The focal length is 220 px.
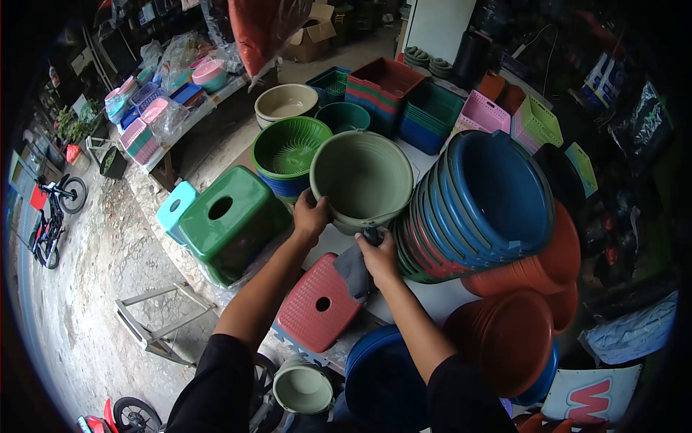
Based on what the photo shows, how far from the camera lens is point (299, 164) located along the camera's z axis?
2.924ft

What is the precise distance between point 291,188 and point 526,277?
0.837m

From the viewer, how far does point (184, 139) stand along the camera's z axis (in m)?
1.585

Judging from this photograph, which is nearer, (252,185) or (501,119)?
(252,185)

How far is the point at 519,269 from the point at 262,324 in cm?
63.7

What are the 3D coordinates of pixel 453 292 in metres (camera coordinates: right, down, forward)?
(0.478, 0.329, 0.885)

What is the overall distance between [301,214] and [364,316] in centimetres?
57.8

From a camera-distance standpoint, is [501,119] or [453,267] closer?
[453,267]

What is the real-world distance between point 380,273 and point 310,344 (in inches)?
12.26

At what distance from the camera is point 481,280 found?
0.655m

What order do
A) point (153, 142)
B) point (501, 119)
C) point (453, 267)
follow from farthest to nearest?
1. point (153, 142)
2. point (501, 119)
3. point (453, 267)

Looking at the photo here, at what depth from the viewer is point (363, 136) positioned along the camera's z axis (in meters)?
0.551

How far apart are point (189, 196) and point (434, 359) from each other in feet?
3.283

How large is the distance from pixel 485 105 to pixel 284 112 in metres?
1.126

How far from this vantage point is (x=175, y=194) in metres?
0.773

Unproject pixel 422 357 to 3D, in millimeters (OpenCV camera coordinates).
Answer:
(130, 240, 317)

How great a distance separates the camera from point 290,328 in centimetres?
53.6

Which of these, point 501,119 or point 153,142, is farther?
point 153,142

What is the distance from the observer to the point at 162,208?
0.733 metres

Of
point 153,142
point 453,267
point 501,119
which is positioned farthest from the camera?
point 153,142

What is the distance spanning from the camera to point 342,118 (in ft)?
3.517

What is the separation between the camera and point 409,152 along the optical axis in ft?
3.984

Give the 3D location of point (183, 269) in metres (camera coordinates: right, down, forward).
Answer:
(-1.196, 0.368, 1.261)
